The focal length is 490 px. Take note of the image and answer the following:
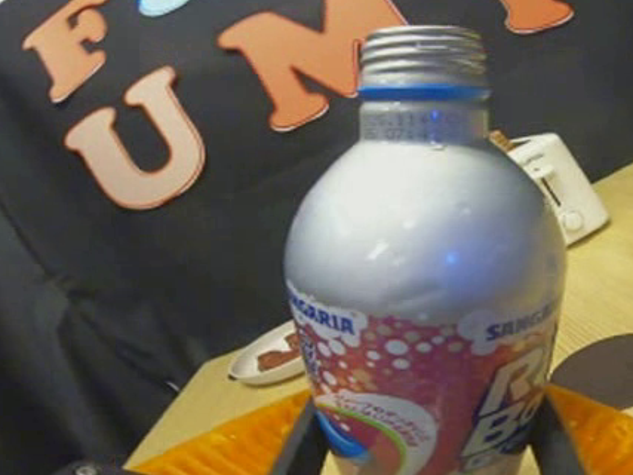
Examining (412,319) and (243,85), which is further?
(243,85)

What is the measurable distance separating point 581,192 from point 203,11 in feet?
2.161

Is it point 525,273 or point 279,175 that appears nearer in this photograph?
point 525,273

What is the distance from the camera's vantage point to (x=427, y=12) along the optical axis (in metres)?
0.641

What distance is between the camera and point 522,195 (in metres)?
0.089

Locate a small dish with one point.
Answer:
(272, 355)

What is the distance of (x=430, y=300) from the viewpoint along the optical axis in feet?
0.275

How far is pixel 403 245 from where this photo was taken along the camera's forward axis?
3.35 inches

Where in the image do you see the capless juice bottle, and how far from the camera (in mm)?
(423, 309), 85 mm

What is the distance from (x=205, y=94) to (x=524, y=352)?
0.744m

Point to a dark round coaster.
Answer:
(618, 370)

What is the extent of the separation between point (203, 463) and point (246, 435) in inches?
0.68

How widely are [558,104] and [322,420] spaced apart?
684 mm

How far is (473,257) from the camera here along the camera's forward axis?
83 millimetres

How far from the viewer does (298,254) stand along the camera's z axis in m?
0.101

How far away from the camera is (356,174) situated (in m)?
0.096

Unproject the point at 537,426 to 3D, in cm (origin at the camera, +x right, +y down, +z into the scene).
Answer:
(5.9, 6.2, 11.6)

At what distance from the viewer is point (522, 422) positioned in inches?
4.11

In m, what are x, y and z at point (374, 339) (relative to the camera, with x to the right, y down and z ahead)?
(0.011, 0.022, 0.091)
